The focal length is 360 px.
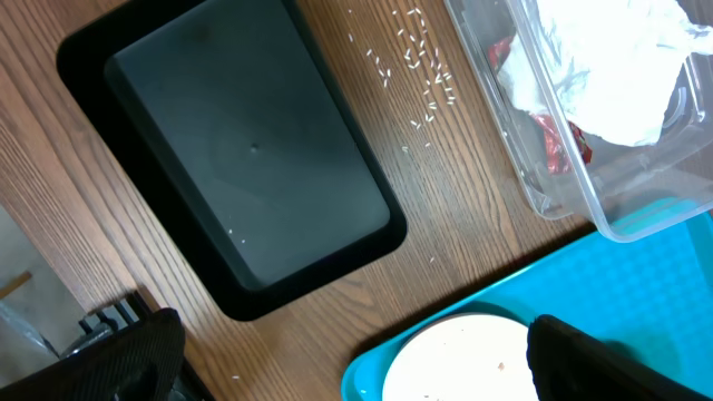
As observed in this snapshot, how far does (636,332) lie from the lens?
39.3cm

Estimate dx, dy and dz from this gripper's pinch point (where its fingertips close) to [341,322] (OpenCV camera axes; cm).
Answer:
(-1.7, 9.2, 28.1)

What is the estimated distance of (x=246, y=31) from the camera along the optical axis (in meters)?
0.31

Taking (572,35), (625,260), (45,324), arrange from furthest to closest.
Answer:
(45,324) → (625,260) → (572,35)

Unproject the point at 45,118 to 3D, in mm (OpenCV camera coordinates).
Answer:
(-277, -73, 316)

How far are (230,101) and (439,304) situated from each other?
0.28 metres

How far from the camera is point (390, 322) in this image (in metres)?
0.38

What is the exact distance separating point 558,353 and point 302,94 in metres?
0.29

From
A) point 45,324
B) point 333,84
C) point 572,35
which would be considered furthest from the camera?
point 45,324

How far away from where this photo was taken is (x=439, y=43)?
318 millimetres

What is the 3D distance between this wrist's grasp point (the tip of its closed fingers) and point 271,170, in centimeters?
26.0

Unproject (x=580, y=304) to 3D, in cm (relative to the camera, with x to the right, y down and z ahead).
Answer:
(23.7, 11.0, 38.2)

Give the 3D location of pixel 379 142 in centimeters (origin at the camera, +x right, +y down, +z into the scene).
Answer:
(1.9, -5.5, 33.6)

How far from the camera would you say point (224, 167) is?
332 millimetres

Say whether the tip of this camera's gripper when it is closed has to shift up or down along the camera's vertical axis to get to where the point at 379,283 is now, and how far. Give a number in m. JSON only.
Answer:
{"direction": "down", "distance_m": 0.050}

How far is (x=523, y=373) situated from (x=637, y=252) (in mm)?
175

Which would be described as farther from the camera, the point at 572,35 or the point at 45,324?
the point at 45,324

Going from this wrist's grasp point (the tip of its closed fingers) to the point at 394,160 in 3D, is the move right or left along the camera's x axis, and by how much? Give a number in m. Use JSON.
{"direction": "right", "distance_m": 0.035}

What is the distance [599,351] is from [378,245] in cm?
28.2

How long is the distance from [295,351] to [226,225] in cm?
15.2

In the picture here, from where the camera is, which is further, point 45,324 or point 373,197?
point 45,324

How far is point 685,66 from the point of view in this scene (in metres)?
0.32

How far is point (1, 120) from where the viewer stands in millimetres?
315

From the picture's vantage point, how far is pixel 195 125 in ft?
1.06

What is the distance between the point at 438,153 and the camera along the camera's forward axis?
34.1cm

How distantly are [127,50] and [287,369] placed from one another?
0.34m

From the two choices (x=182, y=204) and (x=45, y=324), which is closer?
(x=182, y=204)
